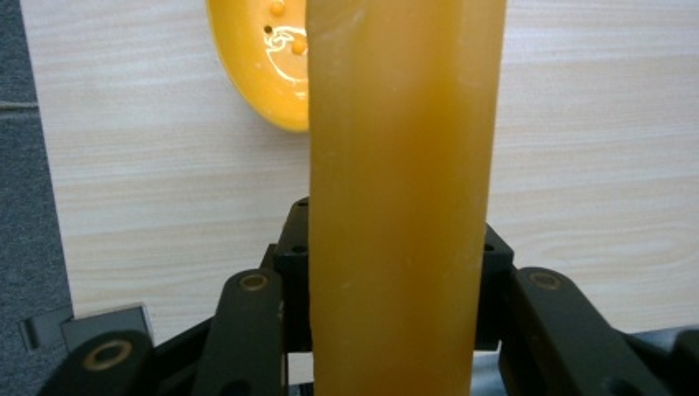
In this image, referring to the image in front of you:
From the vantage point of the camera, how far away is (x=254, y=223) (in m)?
0.213

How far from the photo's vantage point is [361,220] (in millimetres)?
61

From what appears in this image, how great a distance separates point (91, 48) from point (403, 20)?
208mm

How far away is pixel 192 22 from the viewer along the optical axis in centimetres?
19.5

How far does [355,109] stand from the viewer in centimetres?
5.6

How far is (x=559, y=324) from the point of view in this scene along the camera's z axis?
0.059m

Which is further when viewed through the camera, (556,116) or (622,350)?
(556,116)

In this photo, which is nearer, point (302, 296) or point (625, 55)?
point (302, 296)

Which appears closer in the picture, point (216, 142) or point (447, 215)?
point (447, 215)

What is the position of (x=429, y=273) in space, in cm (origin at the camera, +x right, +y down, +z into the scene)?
(1.4, 1.3, 6.3)

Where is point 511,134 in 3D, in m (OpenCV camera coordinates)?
(0.104, -0.041, 0.230)

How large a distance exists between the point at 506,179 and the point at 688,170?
0.138 metres

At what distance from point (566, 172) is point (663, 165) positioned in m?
0.075

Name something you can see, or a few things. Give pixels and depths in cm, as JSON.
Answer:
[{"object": "handle", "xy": [403, 207], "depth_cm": 5.9}, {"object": "bowl", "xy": [264, 66], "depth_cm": 16.6}]

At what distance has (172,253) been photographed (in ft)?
0.684

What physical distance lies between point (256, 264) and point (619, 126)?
25.5 cm

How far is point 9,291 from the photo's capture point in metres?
0.757

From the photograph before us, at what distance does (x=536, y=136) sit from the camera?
0.232 m
